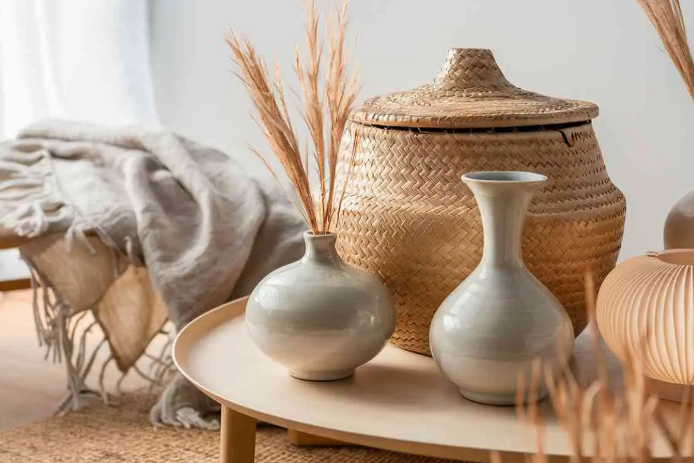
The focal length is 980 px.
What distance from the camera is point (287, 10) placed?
274 cm

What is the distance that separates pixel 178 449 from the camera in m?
1.65

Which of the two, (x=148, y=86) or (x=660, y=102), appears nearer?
(x=660, y=102)

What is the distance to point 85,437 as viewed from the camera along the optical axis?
5.59 feet

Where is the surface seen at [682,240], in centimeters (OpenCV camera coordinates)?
(47, 1, 135)

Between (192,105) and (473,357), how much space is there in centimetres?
219

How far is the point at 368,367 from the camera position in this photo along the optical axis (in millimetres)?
1188

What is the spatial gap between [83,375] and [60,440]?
0.17m

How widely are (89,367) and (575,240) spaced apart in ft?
3.33

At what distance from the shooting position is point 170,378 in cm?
203

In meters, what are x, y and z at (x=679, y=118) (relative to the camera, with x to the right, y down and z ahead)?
(0.70, -0.24, 2.04)

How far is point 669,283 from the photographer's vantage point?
1.00m

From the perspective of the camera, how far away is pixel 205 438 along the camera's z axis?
66.8 inches

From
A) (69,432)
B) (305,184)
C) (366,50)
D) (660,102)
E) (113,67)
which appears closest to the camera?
(305,184)

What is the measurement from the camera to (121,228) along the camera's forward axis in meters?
1.80

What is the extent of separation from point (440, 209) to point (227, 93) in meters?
1.89

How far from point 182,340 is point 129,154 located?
862mm

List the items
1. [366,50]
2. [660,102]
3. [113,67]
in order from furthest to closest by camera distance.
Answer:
[113,67], [366,50], [660,102]

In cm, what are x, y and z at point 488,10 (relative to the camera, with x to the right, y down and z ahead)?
(33, -52, 227)

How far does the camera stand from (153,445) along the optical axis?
1.67 metres

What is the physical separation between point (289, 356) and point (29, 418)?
2.99ft

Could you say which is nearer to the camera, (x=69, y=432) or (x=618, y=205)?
(x=618, y=205)

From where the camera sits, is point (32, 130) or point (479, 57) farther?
point (32, 130)
